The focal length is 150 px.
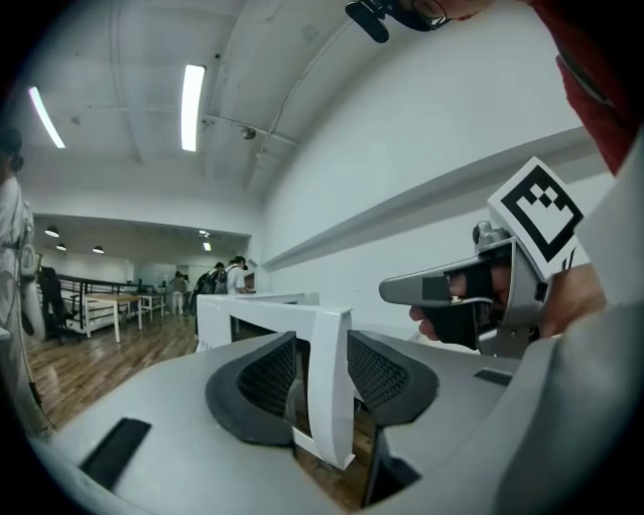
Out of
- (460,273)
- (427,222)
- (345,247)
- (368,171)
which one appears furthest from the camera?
(345,247)

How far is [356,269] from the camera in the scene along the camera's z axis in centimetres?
113.9

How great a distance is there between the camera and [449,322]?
10.8 centimetres

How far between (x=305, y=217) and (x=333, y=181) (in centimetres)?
46.3

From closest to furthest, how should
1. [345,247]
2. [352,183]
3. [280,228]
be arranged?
1. [352,183]
2. [345,247]
3. [280,228]

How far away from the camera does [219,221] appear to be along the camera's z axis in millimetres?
2588

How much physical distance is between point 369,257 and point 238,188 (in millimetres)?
3163

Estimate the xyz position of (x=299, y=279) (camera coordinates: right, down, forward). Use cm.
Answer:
(-27.2, 27.3, 184.5)

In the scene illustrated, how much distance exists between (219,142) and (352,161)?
7.496 ft

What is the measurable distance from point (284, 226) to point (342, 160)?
3.734 ft

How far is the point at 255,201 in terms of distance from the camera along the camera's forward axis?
3.070 m

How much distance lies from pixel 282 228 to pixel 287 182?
0.691 meters

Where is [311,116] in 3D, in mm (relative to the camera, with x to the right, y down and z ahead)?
(-136, -1827, 1550)

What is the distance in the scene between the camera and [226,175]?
8.510ft

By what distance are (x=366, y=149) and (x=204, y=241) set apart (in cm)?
523.0

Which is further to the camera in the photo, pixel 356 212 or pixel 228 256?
pixel 228 256

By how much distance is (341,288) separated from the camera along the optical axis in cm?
125.8

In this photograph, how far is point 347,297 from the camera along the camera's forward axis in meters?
1.192

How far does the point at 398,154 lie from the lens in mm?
713

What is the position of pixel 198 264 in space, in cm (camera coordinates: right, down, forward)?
(-385.3, 22.2, 399.4)

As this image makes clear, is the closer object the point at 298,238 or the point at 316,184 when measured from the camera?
the point at 316,184

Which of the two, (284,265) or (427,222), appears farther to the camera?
(284,265)

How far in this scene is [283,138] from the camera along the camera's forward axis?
5.706 feet
